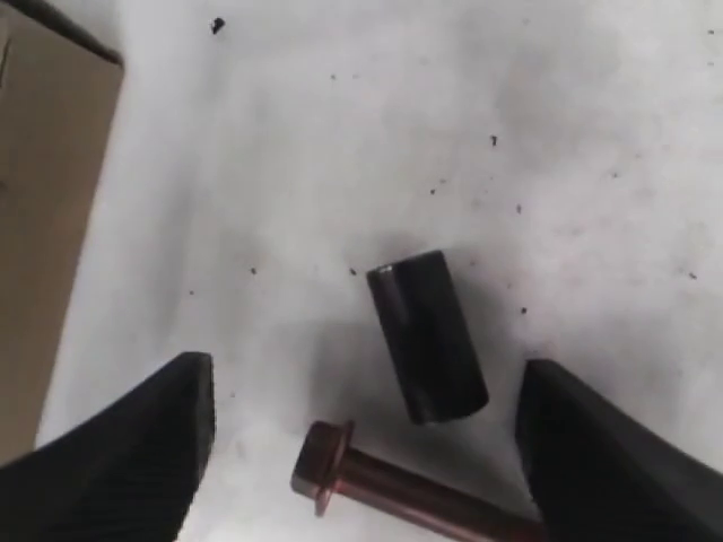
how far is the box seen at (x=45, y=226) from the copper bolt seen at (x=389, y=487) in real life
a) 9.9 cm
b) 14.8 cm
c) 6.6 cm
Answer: a
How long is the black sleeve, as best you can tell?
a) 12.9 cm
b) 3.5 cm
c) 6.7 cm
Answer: b
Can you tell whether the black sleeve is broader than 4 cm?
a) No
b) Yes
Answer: a
